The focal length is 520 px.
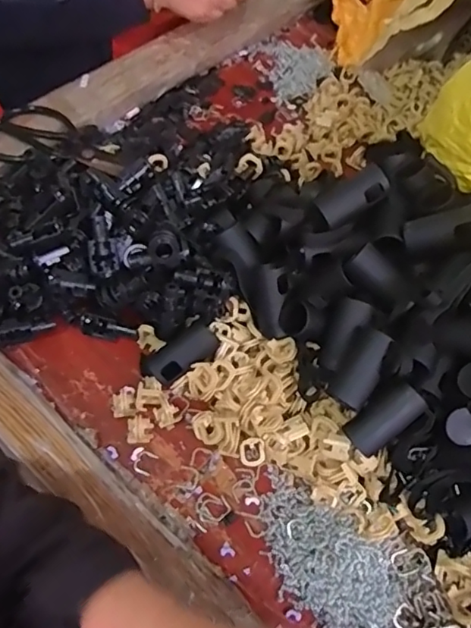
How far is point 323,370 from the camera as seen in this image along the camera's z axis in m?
0.428

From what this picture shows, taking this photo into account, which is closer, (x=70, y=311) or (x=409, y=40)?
(x=70, y=311)

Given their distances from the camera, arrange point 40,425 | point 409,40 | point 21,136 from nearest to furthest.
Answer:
point 40,425 → point 21,136 → point 409,40

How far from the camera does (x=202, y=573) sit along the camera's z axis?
38.4cm

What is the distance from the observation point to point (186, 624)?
252 millimetres

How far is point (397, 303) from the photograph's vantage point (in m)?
0.407

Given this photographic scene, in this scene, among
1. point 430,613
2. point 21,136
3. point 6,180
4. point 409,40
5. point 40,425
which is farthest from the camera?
point 409,40

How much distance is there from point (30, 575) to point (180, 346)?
0.214 metres

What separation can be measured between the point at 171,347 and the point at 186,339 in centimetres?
1.5

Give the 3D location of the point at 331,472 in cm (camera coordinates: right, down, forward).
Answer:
(7.8, 13.0, 41.5)

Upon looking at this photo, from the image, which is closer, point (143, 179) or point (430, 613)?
point (430, 613)

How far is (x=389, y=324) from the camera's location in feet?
1.359

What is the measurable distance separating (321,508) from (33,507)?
8.79 inches

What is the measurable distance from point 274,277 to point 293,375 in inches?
3.38

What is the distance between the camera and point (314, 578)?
0.383 m

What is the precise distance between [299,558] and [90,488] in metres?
0.174

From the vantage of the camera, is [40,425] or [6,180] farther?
[6,180]

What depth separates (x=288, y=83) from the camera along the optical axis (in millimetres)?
730

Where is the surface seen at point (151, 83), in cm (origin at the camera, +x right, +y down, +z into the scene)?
(-10.6, -29.0, 67.0)

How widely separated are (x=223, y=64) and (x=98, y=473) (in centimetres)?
58.9

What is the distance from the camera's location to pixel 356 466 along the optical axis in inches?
16.00

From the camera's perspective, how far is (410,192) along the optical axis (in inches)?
17.92

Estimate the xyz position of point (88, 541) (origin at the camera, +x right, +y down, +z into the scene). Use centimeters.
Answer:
(-8.4, 13.0, 29.0)
